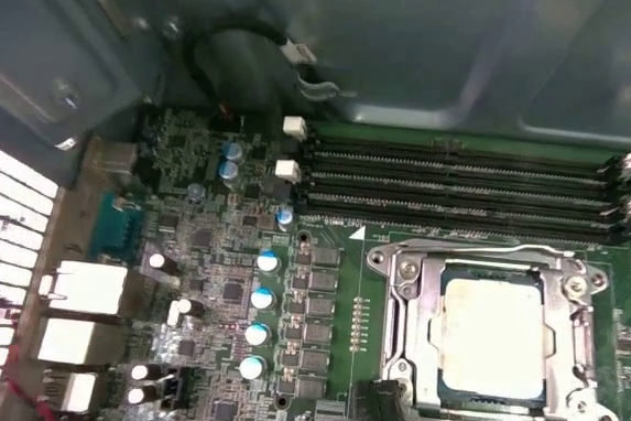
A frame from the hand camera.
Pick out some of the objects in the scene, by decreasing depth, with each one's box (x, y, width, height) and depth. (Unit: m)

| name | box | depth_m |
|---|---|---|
| black RAM slot | [315, 138, 291, 43] | 0.199 |
| black RAM slot | [304, 158, 302, 44] | 0.196 |
| black RAM slot | [307, 177, 300, 46] | 0.193 |
| black RAM slot | [298, 199, 323, 45] | 0.191 |
| blue-white cylindrical capacitor | [222, 141, 21, 22] | 0.191 |
| blue-white cylindrical capacitor | [218, 161, 21, 27] | 0.188 |
| blue-white cylindrical capacitor | [275, 205, 19, 26] | 0.183 |
| blue-white cylindrical capacitor | [257, 250, 24, 24] | 0.176 |
| blue-white cylindrical capacitor | [250, 288, 26, 23] | 0.172 |
| blue-white cylindrical capacitor | [244, 323, 27, 24] | 0.168 |
| blue-white cylindrical capacitor | [239, 356, 27, 24] | 0.165 |
| black cable | [182, 13, 107, 92] | 0.149 |

